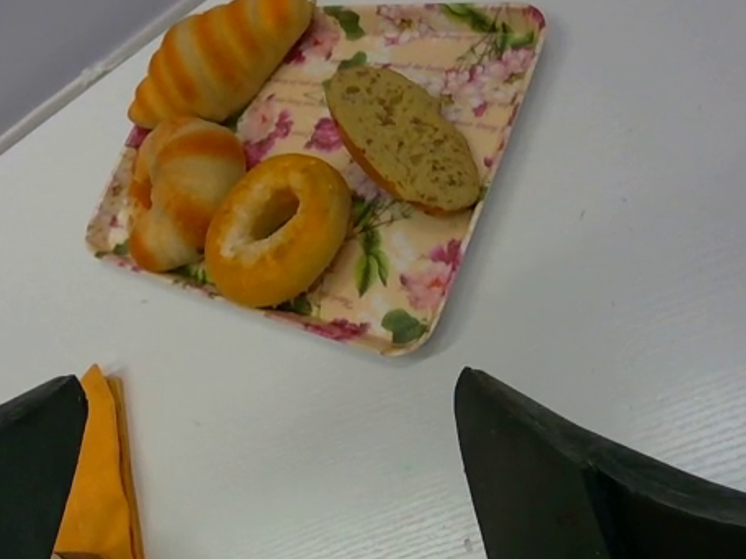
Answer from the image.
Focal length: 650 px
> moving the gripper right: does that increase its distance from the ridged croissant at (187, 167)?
yes
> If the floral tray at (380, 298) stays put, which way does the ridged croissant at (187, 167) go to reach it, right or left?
right
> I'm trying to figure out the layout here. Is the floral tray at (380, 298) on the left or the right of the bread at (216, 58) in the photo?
right
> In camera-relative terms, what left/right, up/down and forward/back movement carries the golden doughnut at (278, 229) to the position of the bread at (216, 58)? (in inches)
left by 1.7 inches, up by 4.8 inches, forward by 2.6 inches
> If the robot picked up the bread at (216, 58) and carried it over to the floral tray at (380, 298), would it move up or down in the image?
down
